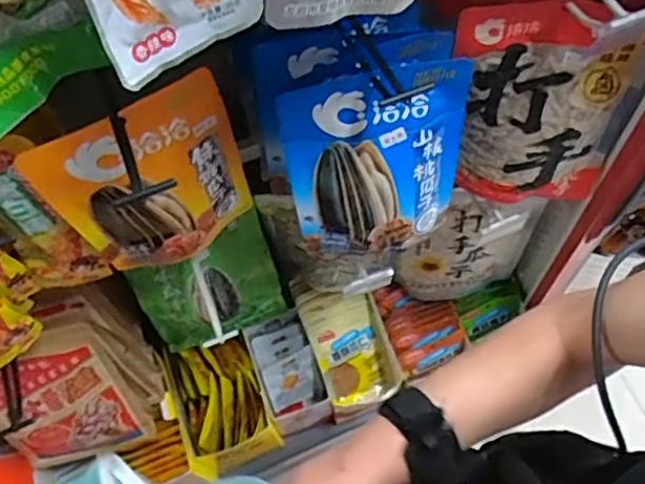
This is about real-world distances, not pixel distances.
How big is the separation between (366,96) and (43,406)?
59.1 centimetres

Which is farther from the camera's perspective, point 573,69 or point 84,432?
point 84,432

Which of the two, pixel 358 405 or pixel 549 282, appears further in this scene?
pixel 358 405

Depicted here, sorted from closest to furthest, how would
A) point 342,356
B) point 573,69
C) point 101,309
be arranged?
point 573,69, point 101,309, point 342,356

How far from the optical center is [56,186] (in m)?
0.506

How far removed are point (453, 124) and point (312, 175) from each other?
0.129 meters

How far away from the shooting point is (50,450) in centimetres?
89.0

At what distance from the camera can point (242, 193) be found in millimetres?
646

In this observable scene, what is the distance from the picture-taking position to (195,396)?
100.2 cm

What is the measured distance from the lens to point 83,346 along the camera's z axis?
0.771 metres

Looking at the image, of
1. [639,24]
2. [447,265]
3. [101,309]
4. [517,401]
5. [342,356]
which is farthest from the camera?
[342,356]

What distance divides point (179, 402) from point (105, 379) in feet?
0.607

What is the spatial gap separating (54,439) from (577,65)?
773mm

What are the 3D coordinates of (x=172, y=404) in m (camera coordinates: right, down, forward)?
(-0.215, 0.234, 0.953)

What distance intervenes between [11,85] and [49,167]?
82 mm

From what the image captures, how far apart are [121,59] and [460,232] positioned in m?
0.608

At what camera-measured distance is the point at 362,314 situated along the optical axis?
1.092 metres

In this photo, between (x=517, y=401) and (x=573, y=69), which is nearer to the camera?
(x=517, y=401)

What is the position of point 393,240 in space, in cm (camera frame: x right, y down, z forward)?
(6.9, -0.1, 61.3)

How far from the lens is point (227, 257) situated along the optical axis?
887mm

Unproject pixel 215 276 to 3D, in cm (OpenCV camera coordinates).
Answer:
(-14.6, 4.7, 89.7)

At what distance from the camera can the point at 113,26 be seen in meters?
0.321

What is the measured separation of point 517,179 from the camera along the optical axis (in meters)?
0.671
